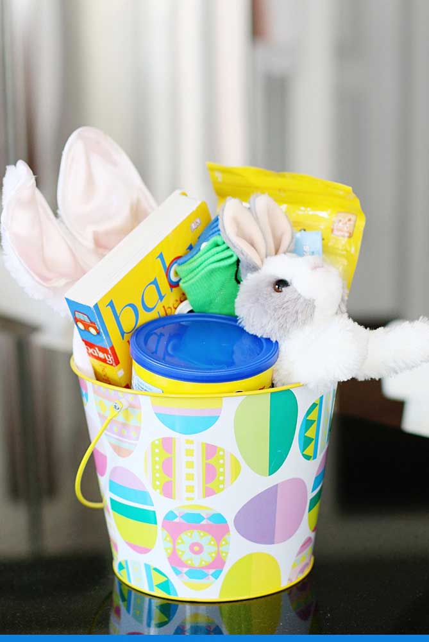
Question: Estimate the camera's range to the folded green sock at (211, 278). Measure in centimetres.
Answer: 98.5

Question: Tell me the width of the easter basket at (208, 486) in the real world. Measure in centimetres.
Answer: 18.6

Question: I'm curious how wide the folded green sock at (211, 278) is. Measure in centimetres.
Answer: 6.1

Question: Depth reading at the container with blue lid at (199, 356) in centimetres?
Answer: 91.3

